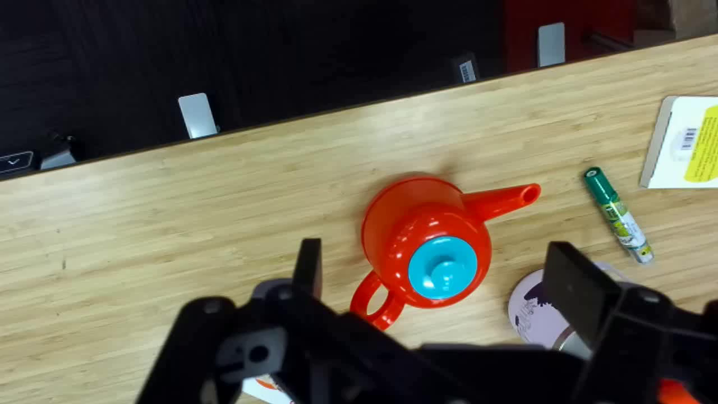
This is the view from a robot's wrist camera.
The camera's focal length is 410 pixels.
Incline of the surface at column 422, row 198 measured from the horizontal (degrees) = 83
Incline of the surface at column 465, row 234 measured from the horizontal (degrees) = 25
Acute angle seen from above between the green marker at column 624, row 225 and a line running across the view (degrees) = 50
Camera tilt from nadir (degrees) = 22
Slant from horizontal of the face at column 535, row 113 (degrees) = 0
